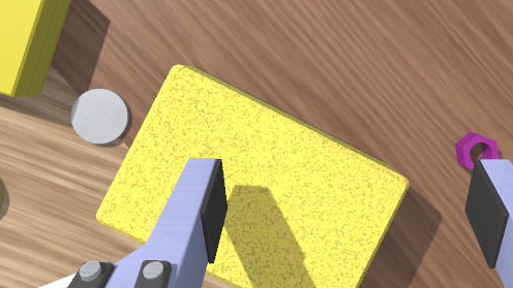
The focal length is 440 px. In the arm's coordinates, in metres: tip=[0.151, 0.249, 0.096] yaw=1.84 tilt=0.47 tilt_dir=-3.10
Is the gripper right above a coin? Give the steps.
Coin: pixel (99, 116)
Spot straight below the gripper: (335, 171)
Offset right in the image ≈ -0.099 m
Offset up in the image ≈ 0.020 m
Image right, in the arm's axes = (cos(yaw), sin(yaw)) = (cos(1.84), sin(1.84)) = (-0.266, 0.964)
Image up, in the arm's axes = (-sin(yaw), cos(yaw)) = (-0.964, -0.266)
Move = offset right · image right + offset up · image up = -0.099 · (-0.266, 0.964) + 0.020 · (-0.964, -0.266) = (0.007, -0.101) m
Target = tip + move = (0.151, 0.249) + (0.007, -0.101) = (0.158, 0.148) m
Distance to move = √(0.007² + (-0.101)²) = 0.101 m
Lined up (within 0.02 m)? 0.101 ≥ 0.02, so no
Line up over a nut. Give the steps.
Nut: pixel (469, 144)
Spot straight below the gripper: (335, 171)
Offset right in the image ≈ 0.066 m
Offset up in the image ≈ 0.006 m
Image right, in the arm's axes = (cos(yaw), sin(yaw)) = (cos(1.84), sin(1.84)) = (-0.266, 0.964)
Image up, in the arm's axes = (-sin(yaw), cos(yaw)) = (-0.964, -0.266)
Move = offset right · image right + offset up · image up = 0.066 · (-0.266, 0.964) + 0.006 · (-0.964, -0.266) = (-0.023, 0.062) m
Target = tip + move = (0.151, 0.249) + (-0.023, 0.062) = (0.128, 0.311) m
Distance to move = √((-0.023)² + 0.062²) = 0.066 m
Lined up to begin with (within 0.02 m)? 0.066 ≥ 0.02, so no
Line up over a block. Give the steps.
Block: pixel (10, 25)
Spot straight below the gripper: (335, 171)
Offset right in the image ≈ -0.124 m
Offset up in the image ≈ 0.057 m
Image right, in the arm's axes = (cos(yaw), sin(yaw)) = (cos(1.84), sin(1.84)) = (-0.266, 0.964)
Image up, in the arm's axes = (-sin(yaw), cos(yaw)) = (-0.964, -0.266)
Move = offset right · image right + offset up · image up = -0.124 · (-0.266, 0.964) + 0.057 · (-0.964, -0.266) = (-0.022, -0.135) m
Target = tip + move = (0.151, 0.249) + (-0.022, -0.135) = (0.129, 0.114) m
Distance to move = √((-0.022)² + (-0.135)²) = 0.137 m
Lined up to begin with (within 0.02 m)? 0.137 ≥ 0.02, so no
